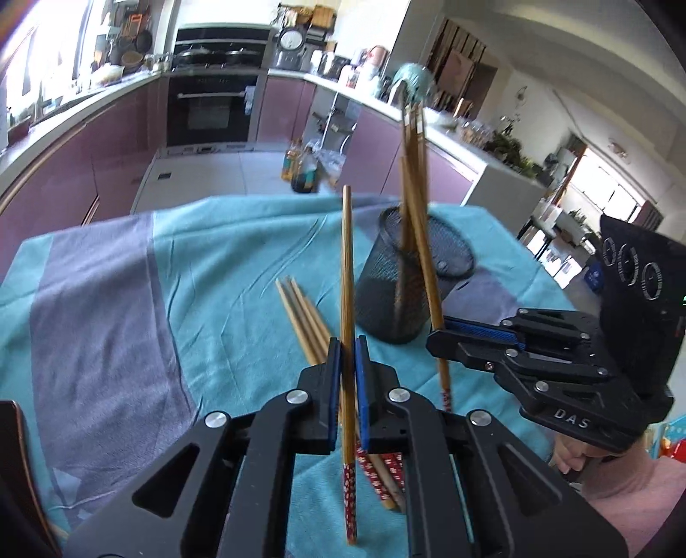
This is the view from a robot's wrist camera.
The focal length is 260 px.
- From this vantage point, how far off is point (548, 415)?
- ~0.08 meters
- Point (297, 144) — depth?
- ~1.83 meters
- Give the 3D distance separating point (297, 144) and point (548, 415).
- ~2.11 meters
